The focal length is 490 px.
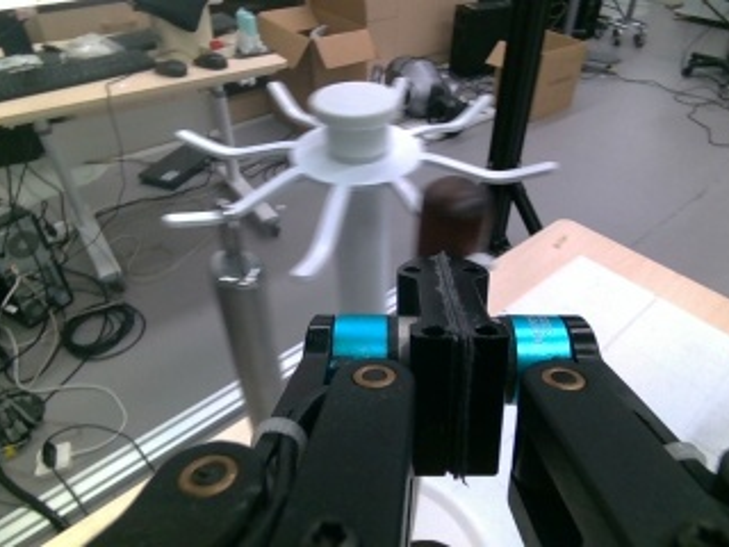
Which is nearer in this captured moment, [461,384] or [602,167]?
[461,384]

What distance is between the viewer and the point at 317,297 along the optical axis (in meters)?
1.622

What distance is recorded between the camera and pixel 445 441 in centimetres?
8.3

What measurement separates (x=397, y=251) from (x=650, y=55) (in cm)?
304.5

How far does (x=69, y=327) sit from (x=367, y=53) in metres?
1.585

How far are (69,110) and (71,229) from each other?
29.84 inches

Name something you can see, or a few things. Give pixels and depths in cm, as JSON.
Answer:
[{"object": "utensil rack", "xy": [354, 126], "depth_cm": 13.5}]

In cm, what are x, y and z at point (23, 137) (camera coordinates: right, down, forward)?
(-154.1, -61.5, 229.3)

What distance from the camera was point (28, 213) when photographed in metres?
1.420

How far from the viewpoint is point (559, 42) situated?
257.0 cm

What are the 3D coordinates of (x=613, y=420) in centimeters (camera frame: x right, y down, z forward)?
(3.2, 1.9, 6.1)

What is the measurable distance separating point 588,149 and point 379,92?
8.540 feet

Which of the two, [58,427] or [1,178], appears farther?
[1,178]

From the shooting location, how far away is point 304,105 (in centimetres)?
235.6

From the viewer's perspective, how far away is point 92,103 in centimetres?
128.3

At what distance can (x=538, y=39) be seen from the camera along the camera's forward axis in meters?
1.319

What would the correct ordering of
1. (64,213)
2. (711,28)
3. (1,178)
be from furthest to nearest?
(711,28) → (1,178) → (64,213)

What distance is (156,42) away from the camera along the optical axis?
5.033 feet
